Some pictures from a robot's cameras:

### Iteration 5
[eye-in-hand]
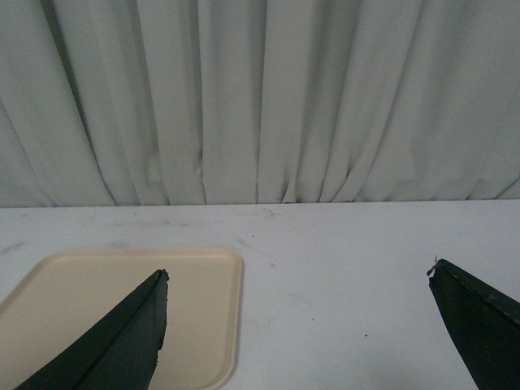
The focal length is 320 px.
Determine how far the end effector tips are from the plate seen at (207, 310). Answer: 34.1 centimeters.

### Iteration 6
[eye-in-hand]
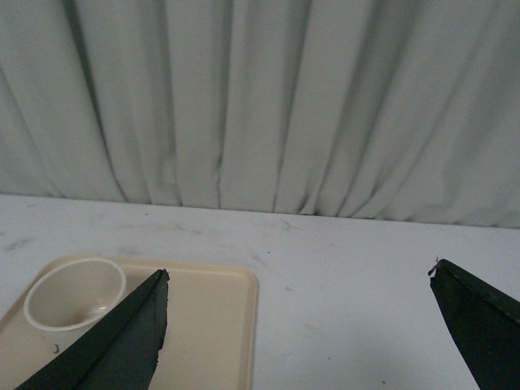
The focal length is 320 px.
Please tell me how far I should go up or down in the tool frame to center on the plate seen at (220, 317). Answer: Down: 27.3 centimeters.

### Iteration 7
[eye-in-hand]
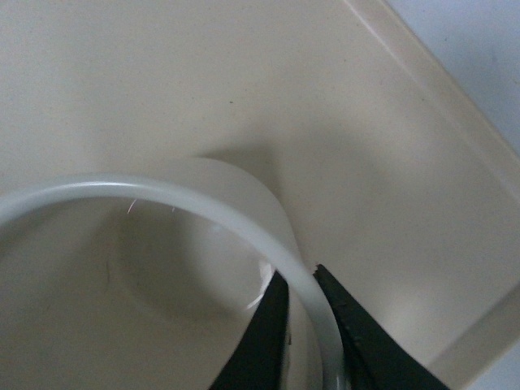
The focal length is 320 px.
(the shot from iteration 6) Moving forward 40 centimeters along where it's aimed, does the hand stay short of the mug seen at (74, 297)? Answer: No.
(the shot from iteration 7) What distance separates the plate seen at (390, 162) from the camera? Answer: 16.3 centimeters.
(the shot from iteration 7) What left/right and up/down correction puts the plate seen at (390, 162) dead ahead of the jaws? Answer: Right: 5.7 centimeters, up: 0.4 centimeters.
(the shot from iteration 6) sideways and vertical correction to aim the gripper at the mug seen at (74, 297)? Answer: Left: 23.4 centimeters, down: 22.7 centimeters.
